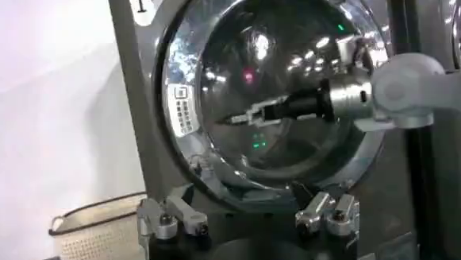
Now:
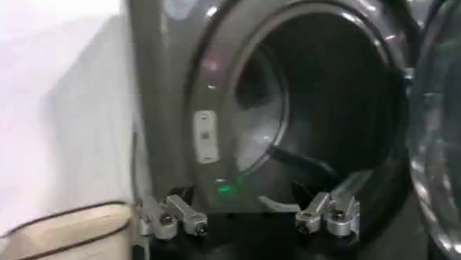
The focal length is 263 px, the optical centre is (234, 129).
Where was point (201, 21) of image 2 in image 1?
[162, 25]
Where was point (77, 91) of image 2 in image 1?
[109, 103]
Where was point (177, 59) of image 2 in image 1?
[147, 55]
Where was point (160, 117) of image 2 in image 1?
[141, 100]
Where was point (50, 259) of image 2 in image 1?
[89, 229]
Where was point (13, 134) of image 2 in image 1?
[64, 142]
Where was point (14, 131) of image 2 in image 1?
[65, 139]
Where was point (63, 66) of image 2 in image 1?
[97, 84]
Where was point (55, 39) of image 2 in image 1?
[89, 63]
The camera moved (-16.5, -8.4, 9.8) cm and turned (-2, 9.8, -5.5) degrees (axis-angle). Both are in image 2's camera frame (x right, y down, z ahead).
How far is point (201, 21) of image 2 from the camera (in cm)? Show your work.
Same point in image 1: (162, 25)
Lens distortion: small
Corrected for the turn = (162, 25) rotated by (2, -9.8, 5.5) degrees = (121, -2)
Shift in x = 121 - 201 = -80 px
Pixels from centre = 121 - 234 = -113 px
Depth = (focal length * move right - pixels from centre * move ahead) / shift = (263 * (-16.5) - (-113) * 9.8) / (-80) = (-4339.5 - (-1107.4)) / (-80) = -3232.1 / (-80) = 40.4 cm
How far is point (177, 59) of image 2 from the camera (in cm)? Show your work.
Same point in image 1: (147, 55)
Lens distortion: small
Corrected for the turn = (147, 55) rotated by (2, -9.8, 5.5) degrees = (101, 28)
Shift in x = 101 - 177 = -76 px
Pixels from centre = 101 - 234 = -133 px
Depth = (focal length * move right - pixels from centre * move ahead) / shift = (263 * (-16.5) - (-133) * 9.8) / (-76) = (-4339.5 - (-1303.4)) / (-76) = -3036.1 / (-76) = 39.9 cm
